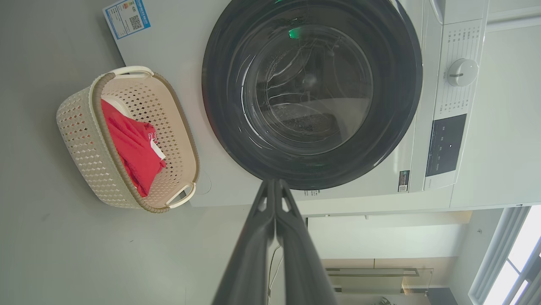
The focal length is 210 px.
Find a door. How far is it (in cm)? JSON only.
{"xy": [312, 93], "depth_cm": 50.8}
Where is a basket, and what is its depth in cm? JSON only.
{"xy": [84, 144], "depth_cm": 33.3}
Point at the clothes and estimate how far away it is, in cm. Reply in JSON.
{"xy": [133, 146], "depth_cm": 42.3}
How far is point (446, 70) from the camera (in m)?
0.404
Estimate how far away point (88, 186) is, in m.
0.411
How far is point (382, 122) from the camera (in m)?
0.468
